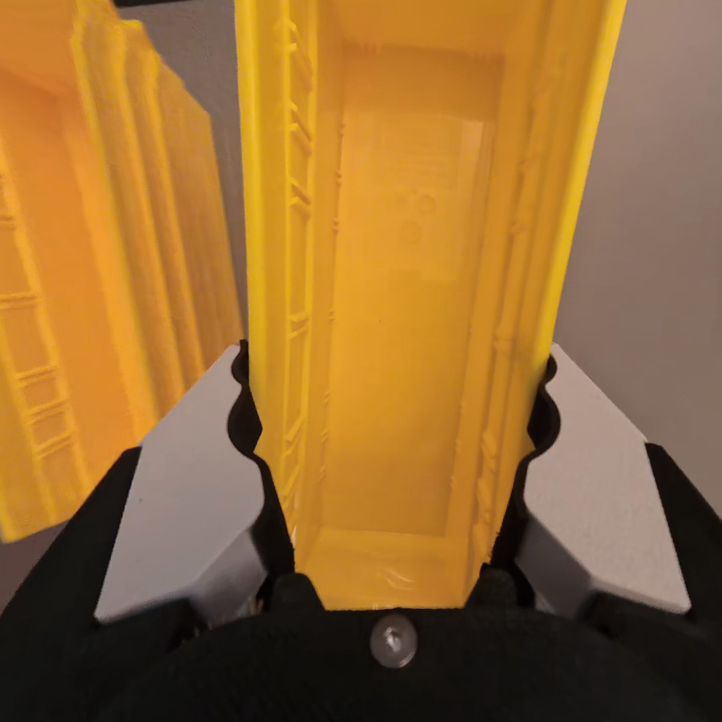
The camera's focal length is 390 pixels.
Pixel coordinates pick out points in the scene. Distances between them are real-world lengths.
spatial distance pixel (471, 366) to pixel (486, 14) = 151 mm.
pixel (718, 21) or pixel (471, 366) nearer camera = Pixel (471, 366).
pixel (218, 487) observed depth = 78 mm.
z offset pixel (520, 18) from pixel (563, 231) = 46 mm.
